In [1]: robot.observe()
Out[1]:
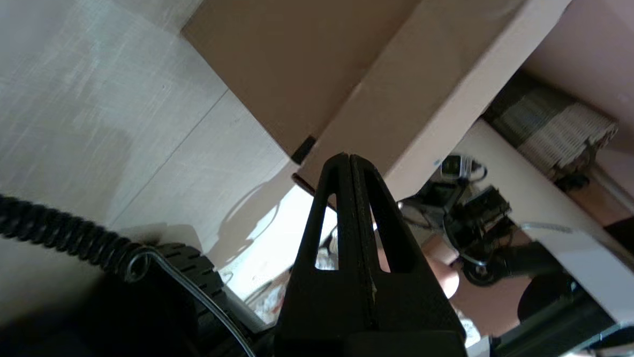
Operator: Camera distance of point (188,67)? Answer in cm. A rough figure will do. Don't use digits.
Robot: twenty-six centimetres
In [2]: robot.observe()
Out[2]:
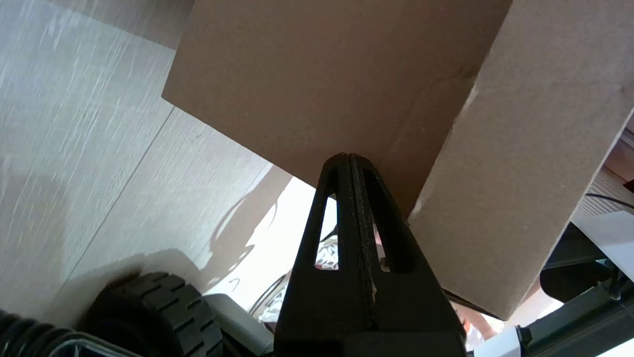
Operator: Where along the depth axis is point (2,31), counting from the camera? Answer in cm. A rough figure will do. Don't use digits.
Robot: fifteen centimetres
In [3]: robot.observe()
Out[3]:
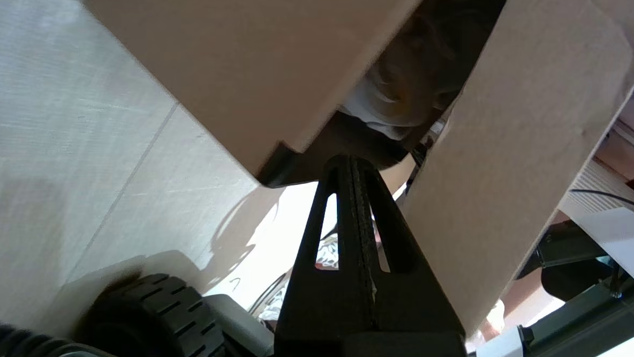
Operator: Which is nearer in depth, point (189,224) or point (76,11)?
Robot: point (76,11)
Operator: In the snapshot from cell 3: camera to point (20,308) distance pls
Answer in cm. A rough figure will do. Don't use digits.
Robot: twenty-five centimetres
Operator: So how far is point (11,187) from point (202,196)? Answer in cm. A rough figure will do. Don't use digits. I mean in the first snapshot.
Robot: twenty centimetres
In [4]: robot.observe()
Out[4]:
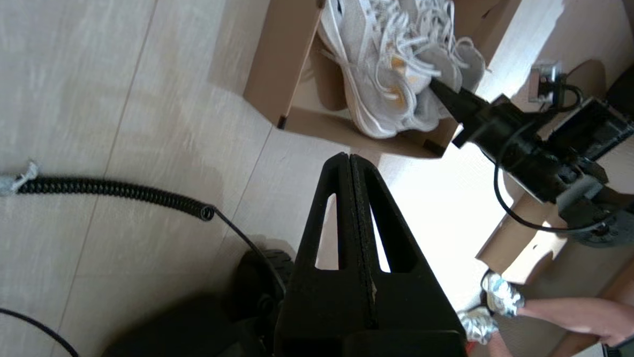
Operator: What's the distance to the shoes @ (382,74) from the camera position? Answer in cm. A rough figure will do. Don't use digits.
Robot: forty-six centimetres
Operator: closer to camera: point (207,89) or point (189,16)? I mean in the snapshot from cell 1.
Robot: point (189,16)
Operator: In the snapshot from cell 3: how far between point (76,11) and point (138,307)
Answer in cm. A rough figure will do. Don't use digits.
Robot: twenty-three centimetres
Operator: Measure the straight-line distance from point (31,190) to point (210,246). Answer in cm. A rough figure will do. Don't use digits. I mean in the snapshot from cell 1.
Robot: thirty-two centimetres
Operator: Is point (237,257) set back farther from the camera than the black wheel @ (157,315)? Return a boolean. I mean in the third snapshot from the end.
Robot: true
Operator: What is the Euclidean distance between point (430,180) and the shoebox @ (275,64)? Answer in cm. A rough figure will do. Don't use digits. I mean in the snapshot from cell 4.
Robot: fifty-two centimetres
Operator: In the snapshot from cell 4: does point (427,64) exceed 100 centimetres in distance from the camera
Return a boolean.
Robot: false
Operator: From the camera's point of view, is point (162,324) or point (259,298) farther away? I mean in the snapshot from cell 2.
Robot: point (259,298)
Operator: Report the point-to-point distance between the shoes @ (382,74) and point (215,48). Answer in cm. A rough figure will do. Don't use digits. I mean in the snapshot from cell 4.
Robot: twenty-two centimetres
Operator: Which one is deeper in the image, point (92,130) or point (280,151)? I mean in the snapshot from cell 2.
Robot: point (92,130)
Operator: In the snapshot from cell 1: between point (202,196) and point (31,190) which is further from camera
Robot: point (202,196)
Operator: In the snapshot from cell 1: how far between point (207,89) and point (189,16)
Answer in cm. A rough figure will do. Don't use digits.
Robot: seven centimetres
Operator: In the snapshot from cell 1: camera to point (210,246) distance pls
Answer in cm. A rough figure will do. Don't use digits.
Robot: fifty-five centimetres
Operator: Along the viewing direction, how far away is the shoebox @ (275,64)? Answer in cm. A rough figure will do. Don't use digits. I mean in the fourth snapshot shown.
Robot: forty-two centimetres
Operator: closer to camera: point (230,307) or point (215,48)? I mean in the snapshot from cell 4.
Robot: point (215,48)
